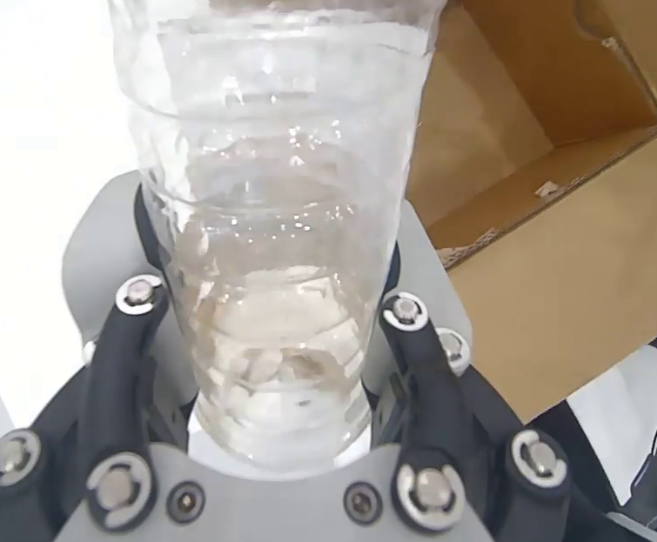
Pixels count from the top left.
Operator: I want to know how far point (68, 92) is from the camera.
Robot: around 0.442 m
Operator: I want to know how far point (596, 284) is from the camera.
Robot: around 0.344 m
Operator: I want to know how far point (223, 484) is from the camera.
Robot: around 0.066 m
Operator: I want to know how far point (604, 331) is from the camera.
Robot: around 0.336 m
